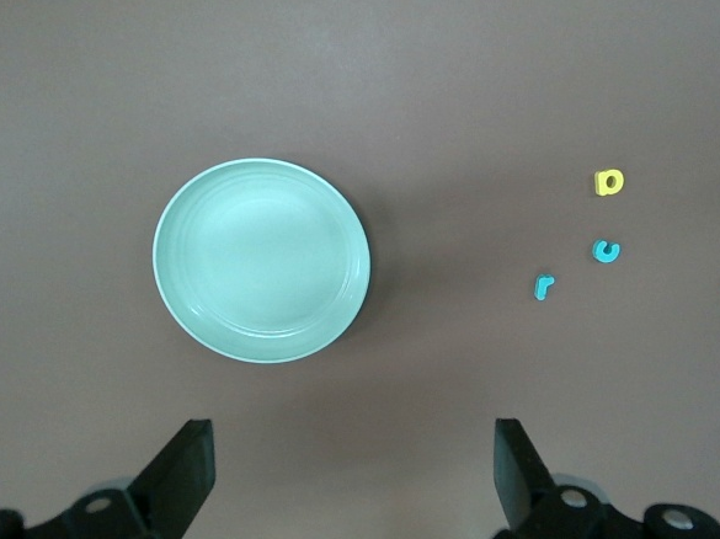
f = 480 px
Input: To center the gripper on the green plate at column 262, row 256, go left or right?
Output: left
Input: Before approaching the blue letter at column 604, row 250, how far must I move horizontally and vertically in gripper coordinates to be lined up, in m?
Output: right by 0.233m and up by 0.033m
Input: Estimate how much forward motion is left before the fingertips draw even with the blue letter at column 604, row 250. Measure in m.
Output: 0.323m
